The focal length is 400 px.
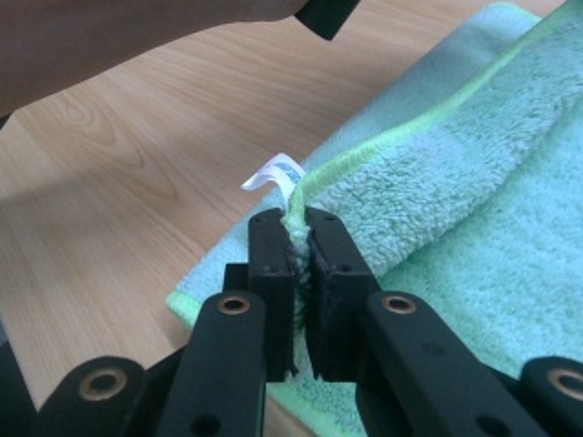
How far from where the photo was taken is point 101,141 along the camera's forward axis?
25.2 centimetres

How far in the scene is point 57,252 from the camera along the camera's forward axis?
0.192m

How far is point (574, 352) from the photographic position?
0.131 m

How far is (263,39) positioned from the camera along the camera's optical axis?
30.7 centimetres

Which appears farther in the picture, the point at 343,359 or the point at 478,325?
the point at 478,325

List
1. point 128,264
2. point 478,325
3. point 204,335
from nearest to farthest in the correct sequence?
point 204,335 < point 478,325 < point 128,264

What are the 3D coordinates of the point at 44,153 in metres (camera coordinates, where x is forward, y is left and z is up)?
(0.253, 0.167, 0.044)

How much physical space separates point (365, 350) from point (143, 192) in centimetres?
17.1

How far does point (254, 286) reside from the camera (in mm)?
77

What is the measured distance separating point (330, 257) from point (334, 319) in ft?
0.040

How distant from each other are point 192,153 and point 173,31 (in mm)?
81

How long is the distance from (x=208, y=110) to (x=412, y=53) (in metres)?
0.135

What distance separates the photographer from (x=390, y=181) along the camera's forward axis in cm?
13.7

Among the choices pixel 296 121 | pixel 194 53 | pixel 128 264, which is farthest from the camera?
pixel 194 53

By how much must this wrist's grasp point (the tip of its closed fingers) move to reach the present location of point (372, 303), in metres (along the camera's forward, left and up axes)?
(-0.040, -0.015, -0.009)

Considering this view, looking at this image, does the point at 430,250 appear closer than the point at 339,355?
No

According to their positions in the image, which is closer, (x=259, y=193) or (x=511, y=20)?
(x=259, y=193)

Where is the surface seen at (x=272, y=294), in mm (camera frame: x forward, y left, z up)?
(78, 4, -15)

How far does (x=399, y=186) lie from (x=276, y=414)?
0.085m

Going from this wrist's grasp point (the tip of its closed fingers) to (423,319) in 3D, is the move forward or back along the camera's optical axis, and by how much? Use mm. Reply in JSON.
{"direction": "back", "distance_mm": 44}

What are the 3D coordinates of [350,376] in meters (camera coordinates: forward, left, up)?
(0.080, -0.012, -0.031)

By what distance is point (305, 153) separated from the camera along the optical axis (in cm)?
21.2

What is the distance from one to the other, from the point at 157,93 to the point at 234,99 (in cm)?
6.4

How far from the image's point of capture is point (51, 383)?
0.146 m

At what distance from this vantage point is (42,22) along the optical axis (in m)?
0.132

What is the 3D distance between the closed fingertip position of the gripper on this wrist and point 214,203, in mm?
94

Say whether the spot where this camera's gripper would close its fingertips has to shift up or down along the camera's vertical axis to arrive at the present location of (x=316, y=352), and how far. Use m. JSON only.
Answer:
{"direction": "down", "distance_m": 0.022}
